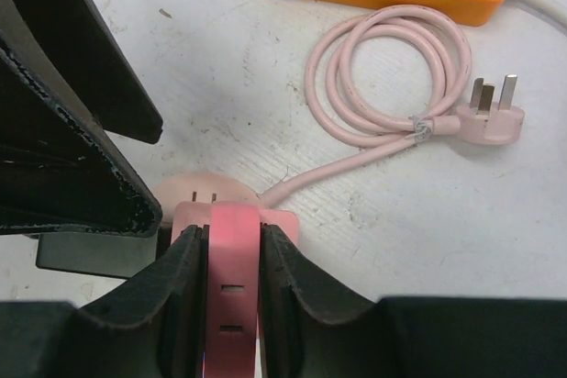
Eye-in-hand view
Query: Which way should the gripper drift, right or left, to steer clear of the plug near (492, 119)?
Result: Left
Query: Viewed in portrait after an anticlockwise quarter-turn, does the plug lie toward the bottom or top?
Result: Top
